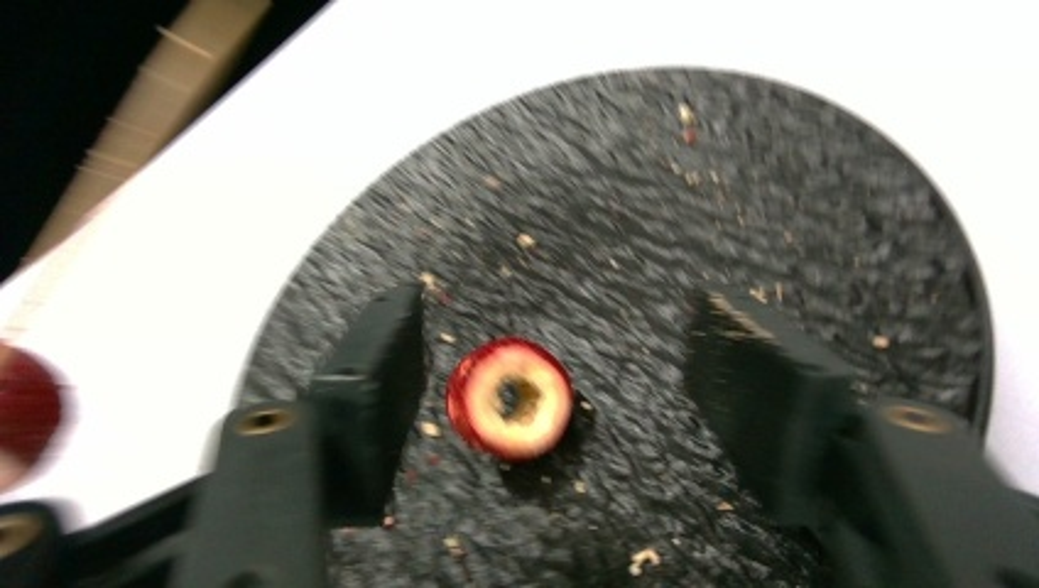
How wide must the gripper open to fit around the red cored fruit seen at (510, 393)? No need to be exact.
3 cm

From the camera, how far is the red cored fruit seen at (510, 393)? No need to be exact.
13 cm

